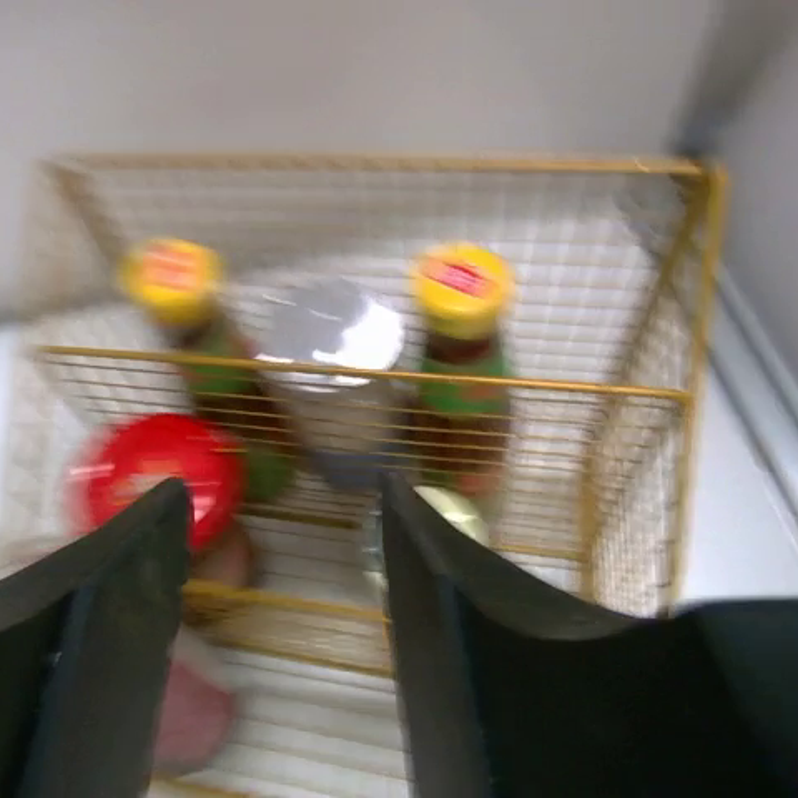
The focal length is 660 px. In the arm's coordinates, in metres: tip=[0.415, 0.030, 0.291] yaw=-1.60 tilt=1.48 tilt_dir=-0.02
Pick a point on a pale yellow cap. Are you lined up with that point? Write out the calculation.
Pale yellow cap: pixel (463, 283)
Where the gripper would land if lowered vertically: (385, 705)
Gap right in the image ≈ 0.053 m
Gap up in the image ≈ 0.086 m
Image right, in the arm's axes = (cos(yaw), sin(yaw)) = (cos(-1.60), sin(-1.60)) = (-0.029, -1.000)
Image up, in the arm's axes = (-sin(yaw), cos(yaw)) = (1.000, -0.029)
Move = gap right × image right + gap up × image up = 0.053 × (-0.029, -1.000) + 0.086 × (1.000, -0.029) = (0.084, -0.055) m
Goal = tip + move = (0.415, 0.030) + (0.084, -0.055) = (0.499, -0.025) m
Length of the move = √(0.084² + (-0.055)²) = 0.100 m
Lined up (within 0.02 m)? 0.100 ≥ 0.02, so no
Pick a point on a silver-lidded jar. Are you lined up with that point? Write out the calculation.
Silver-lidded jar: pixel (330, 323)
Where the gripper would land if lowered vertically: (385, 705)
Gap right in the image ≈ 0.004 m
Gap up in the image ≈ 0.108 m
Image right, in the arm's axes = (cos(yaw), sin(yaw)) = (cos(-1.60), sin(-1.60)) = (-0.029, -1.000)
Image up, in the arm's axes = (-sin(yaw), cos(yaw)) = (1.000, -0.029)
Move = gap right × image right + gap up × image up = 0.004 × (-0.029, -1.000) + 0.108 × (1.000, -0.029) = (0.108, -0.007) m
Goal = tip + move = (0.415, 0.030) + (0.108, -0.007) = (0.523, 0.023) m
Length of the move = √(0.108² + (-0.007)²) = 0.108 m
Lined up (within 0.02 m)? 0.108 ≥ 0.02, so no
